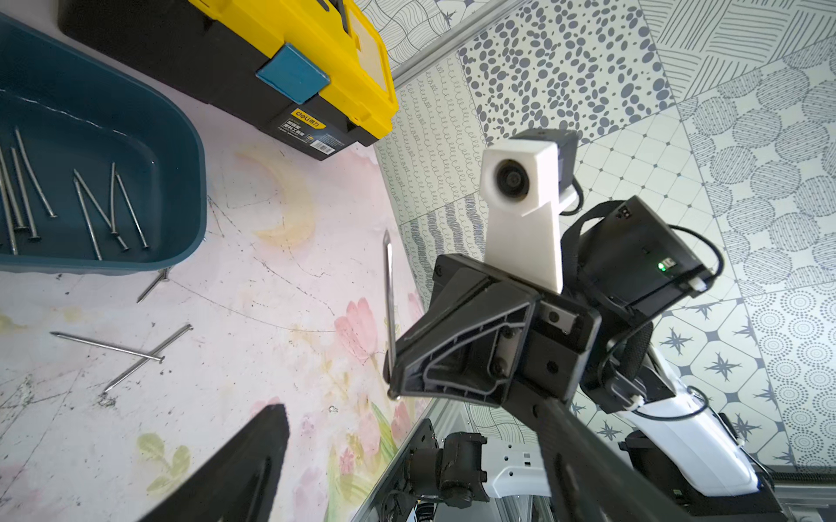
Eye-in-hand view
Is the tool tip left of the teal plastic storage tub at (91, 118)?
No.
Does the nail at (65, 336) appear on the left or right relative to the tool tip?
Left.
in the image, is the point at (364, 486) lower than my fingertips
Yes.
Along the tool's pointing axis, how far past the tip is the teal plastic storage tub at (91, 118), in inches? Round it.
9 in.
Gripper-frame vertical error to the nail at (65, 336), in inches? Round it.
Down by 3 in.
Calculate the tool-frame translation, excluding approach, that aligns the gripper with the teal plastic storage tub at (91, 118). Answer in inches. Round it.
Left by 12 in, up by 3 in.
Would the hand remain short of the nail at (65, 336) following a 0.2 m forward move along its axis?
No.
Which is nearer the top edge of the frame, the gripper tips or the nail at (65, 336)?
The nail at (65, 336).
